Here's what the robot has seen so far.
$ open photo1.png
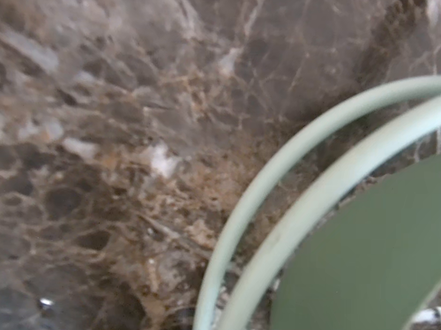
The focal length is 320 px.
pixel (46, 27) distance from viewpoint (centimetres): 8.3
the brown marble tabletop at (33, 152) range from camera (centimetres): 8.4
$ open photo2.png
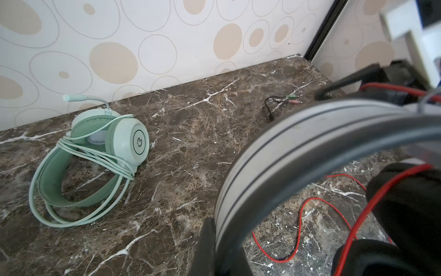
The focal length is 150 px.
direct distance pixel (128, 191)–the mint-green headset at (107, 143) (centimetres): 10.9
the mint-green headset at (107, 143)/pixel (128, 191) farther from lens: pixel (128, 191)
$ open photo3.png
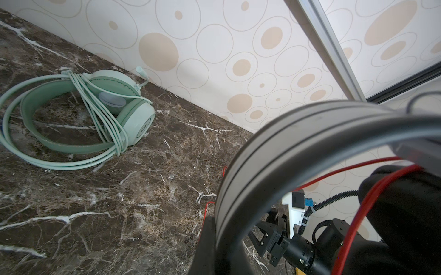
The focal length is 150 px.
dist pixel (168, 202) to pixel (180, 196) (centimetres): 3.7
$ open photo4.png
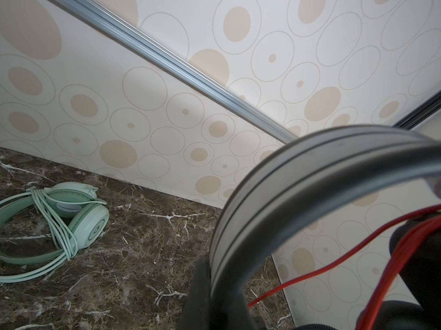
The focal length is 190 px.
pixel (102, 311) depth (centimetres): 39.5
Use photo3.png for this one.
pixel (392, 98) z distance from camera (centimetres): 61.8
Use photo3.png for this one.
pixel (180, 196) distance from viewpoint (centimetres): 39.9
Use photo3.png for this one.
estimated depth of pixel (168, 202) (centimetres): 37.2
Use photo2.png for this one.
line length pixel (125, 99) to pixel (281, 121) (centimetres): 51.0
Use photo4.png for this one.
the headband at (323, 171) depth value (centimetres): 5.3
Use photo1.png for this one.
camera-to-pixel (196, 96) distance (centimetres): 9.2
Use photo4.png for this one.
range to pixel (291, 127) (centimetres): 60.3
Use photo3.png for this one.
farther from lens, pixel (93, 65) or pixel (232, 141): pixel (232, 141)
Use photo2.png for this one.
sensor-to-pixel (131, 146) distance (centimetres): 30.2
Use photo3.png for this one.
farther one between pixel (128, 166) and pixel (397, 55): pixel (397, 55)
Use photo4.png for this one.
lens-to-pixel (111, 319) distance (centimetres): 39.5
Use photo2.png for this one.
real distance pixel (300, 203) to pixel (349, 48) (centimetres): 60.2
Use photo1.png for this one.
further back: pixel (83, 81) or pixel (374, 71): pixel (374, 71)
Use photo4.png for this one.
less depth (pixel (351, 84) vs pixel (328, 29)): pixel (328, 29)
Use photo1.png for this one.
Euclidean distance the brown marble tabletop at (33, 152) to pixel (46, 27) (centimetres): 2.8
